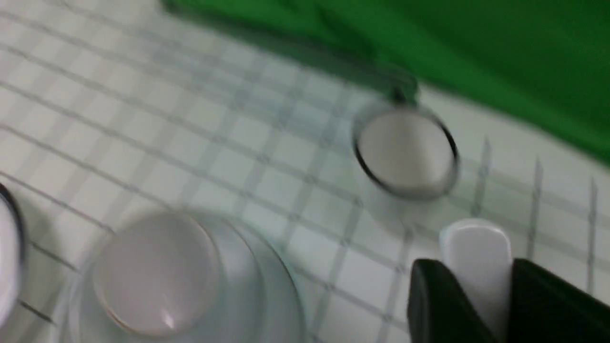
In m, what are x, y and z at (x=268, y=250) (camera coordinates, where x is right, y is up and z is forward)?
(-0.038, -0.059, 0.358)

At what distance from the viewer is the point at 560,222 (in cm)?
38.6

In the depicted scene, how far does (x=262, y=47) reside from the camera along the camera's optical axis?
473mm

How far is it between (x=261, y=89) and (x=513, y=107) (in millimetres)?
255

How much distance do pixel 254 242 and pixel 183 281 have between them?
3.93 inches

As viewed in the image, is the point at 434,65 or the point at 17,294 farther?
the point at 434,65

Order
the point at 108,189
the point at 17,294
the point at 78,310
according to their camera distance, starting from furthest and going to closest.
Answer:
the point at 108,189, the point at 17,294, the point at 78,310

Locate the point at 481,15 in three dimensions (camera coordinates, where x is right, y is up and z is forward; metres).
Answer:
(0.151, 0.148, 0.391)

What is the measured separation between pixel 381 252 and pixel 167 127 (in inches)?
9.27

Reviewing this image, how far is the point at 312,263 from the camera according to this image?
0.361 meters

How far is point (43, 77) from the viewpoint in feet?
1.464

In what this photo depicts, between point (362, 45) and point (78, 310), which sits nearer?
point (78, 310)

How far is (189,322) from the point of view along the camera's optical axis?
0.811 feet

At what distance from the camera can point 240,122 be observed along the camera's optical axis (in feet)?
1.401

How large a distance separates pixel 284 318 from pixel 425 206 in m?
0.133

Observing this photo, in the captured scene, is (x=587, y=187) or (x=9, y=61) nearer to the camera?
(x=587, y=187)

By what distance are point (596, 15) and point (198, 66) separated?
1.201ft

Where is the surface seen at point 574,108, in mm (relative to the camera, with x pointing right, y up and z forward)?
(248, 68, 413)

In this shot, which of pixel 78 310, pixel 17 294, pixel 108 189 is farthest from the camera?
pixel 108 189

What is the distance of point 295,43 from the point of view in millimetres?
476

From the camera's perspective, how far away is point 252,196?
1.278 feet

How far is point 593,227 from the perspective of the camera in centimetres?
38.5

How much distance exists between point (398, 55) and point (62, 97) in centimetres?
34.4
